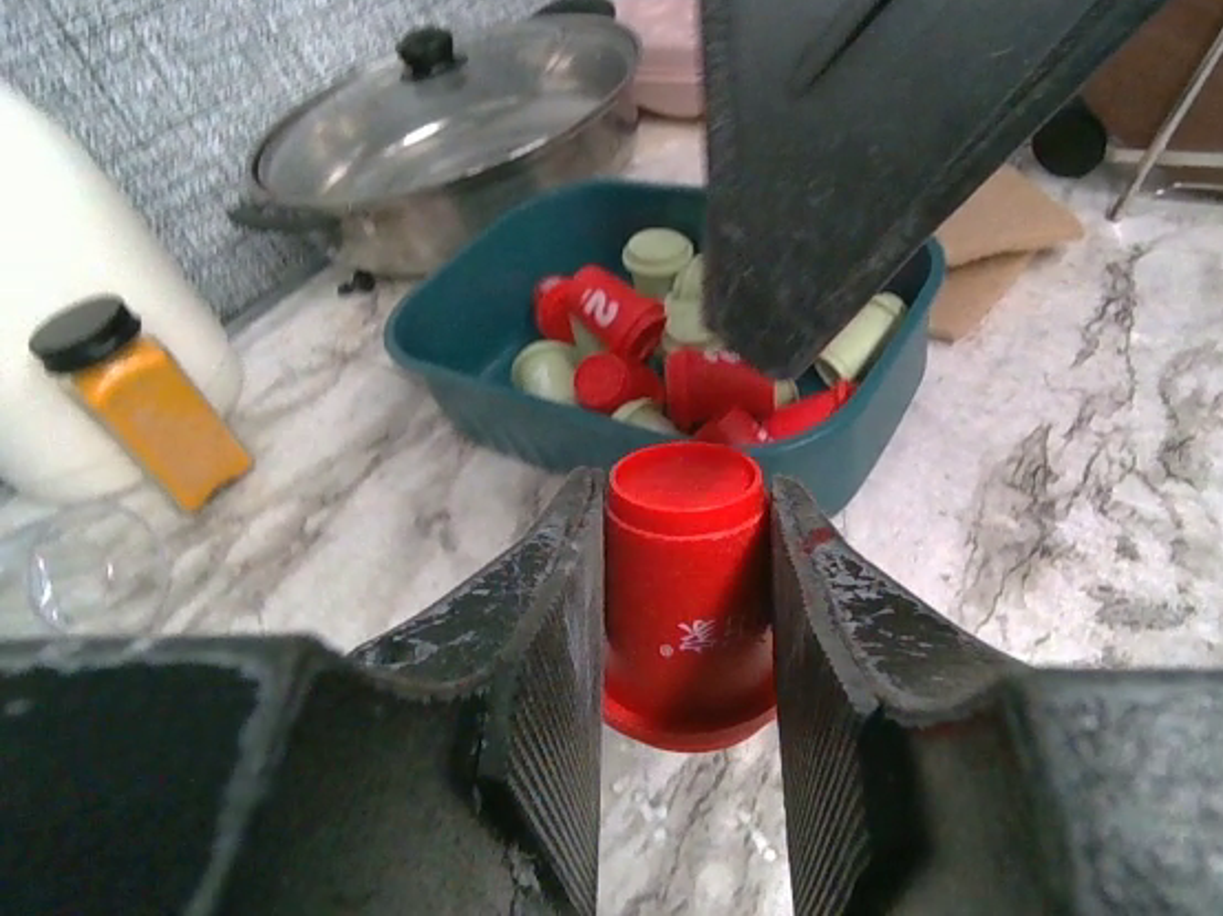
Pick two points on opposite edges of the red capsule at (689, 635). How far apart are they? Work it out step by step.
Physical size ~ 5.0 cm
Endpoints: (689, 440), (689, 751)
Size in pixels = 751 - 440 = 311 px
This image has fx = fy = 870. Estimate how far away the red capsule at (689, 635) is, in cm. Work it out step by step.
Depth = focal length * physical size / size in pixels = 870 * 5.0 / 311 = 14.0 cm
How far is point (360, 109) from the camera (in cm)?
60.6
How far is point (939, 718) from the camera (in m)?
0.044
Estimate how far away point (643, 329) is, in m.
0.386
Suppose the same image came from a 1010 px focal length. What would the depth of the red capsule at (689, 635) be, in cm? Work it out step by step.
Depth = focal length * physical size / size in pixels = 1010 * 5.0 / 311 = 16.2 cm
